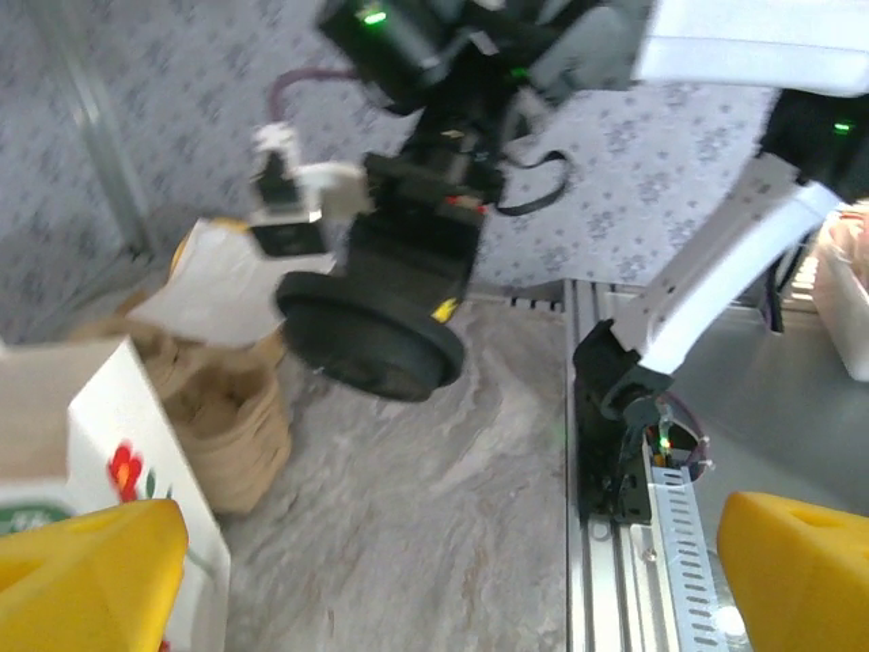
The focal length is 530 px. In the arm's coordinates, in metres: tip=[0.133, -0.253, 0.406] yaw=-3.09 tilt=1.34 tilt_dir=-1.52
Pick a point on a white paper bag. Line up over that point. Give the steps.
White paper bag: pixel (95, 448)
Going straight down, the gripper lands: below the picture
Offset right in the picture ≈ -0.190 m
Offset up in the picture ≈ 0.130 m
Picture right, in the arm's axes = (cos(yaw), sin(yaw)) = (cos(-3.09), sin(-3.09)) = (-0.999, -0.052)
Picture up, in the arm's axes = (-sin(yaw), cos(yaw)) = (0.052, -0.999)
Move = offset right × picture right + offset up × picture up = -0.190 × (-0.999, -0.052) + 0.130 × (0.052, -0.999) = (0.197, -0.120) m
Target = tip + move = (0.133, -0.253) + (0.197, -0.120) = (0.330, -0.373) m
Distance to move = √(0.197² + (-0.120)²) = 0.231 m
Lined up before the move (within 0.02 m)? 0.231 ≥ 0.02, so no
